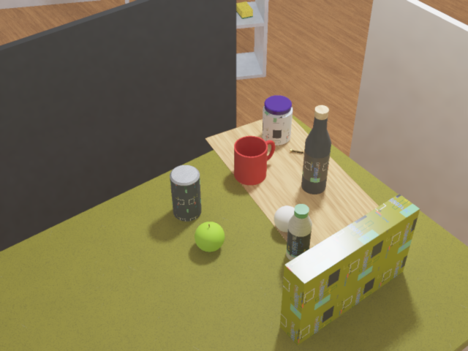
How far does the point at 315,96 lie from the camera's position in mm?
3135

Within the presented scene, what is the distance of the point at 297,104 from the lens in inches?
121.57

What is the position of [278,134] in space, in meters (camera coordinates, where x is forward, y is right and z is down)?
(1.661, 0.115, -0.104)

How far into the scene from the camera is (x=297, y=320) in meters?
1.208

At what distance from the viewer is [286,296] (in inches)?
47.37

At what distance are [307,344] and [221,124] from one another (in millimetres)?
952

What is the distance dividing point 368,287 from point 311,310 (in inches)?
6.65

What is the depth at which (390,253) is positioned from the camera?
128.5cm

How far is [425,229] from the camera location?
4.838 ft

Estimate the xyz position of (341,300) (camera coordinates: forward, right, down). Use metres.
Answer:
(1.266, 0.210, 0.244)

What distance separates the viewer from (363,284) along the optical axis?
4.225 feet

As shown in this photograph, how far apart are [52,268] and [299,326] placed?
0.550m

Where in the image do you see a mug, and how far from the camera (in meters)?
(251, 165), 1.538 meters

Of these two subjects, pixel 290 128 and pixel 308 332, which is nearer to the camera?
pixel 308 332

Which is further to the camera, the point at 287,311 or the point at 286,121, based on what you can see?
the point at 286,121

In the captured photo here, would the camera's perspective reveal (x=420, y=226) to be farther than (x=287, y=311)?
Yes

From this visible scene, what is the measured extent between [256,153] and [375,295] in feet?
1.536

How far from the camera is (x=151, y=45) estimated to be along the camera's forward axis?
171.1 cm

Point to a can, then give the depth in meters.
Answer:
[186, 193], 1.429 meters
